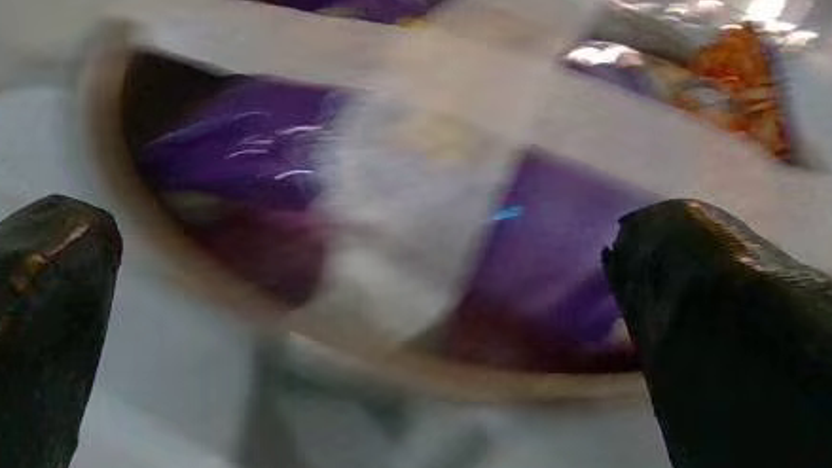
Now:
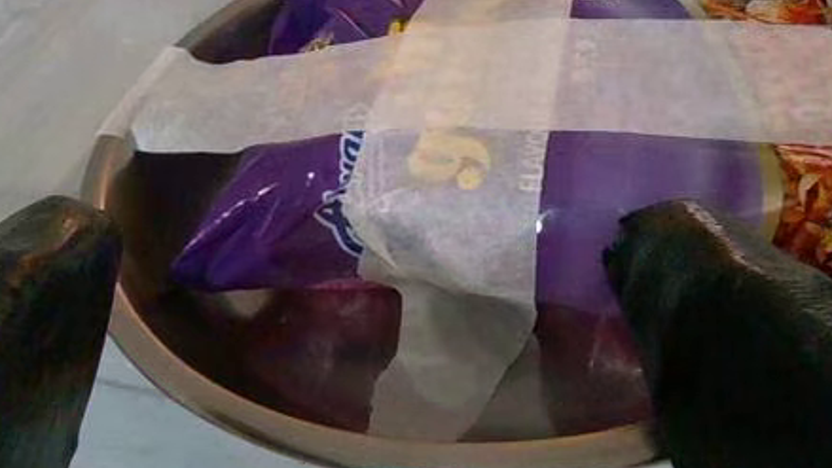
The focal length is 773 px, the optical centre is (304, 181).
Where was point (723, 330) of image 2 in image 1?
on the gripper
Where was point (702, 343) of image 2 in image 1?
on the gripper
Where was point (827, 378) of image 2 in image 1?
on the gripper
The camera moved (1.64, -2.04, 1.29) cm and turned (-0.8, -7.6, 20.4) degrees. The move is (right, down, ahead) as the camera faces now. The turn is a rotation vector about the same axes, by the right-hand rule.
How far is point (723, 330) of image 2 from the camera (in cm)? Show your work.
Match in image 1: it moves with the camera, so can't triangulate
Estimated depth ≈ 7.5 cm
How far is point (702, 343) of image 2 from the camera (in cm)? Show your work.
Match in image 1: it moves with the camera, so can't triangulate
Estimated depth ≈ 7.9 cm
